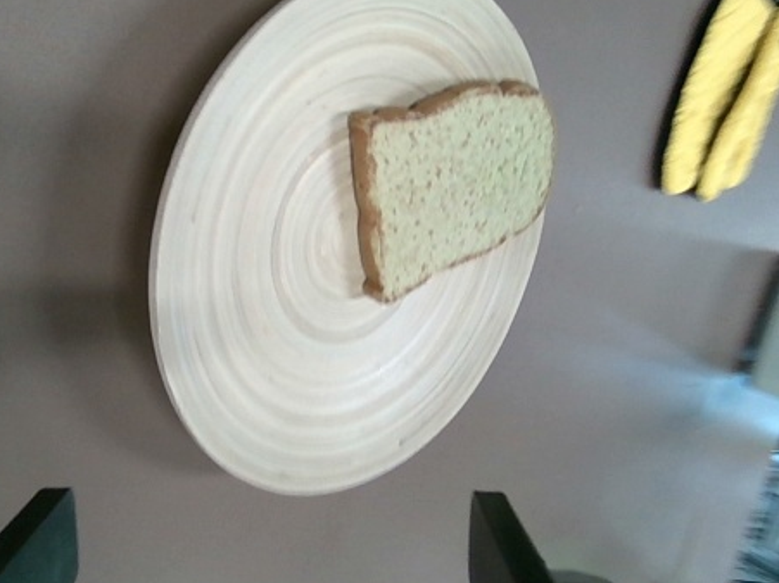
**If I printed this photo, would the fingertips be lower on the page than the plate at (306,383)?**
Yes

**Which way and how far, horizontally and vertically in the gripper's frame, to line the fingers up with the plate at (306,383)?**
0.5 cm to the right, 2.2 cm down

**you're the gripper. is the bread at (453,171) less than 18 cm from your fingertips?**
No

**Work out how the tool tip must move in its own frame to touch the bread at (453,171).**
9.4 cm to the right, 10.5 cm up, 25.1 cm forward

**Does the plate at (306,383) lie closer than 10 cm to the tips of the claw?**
No

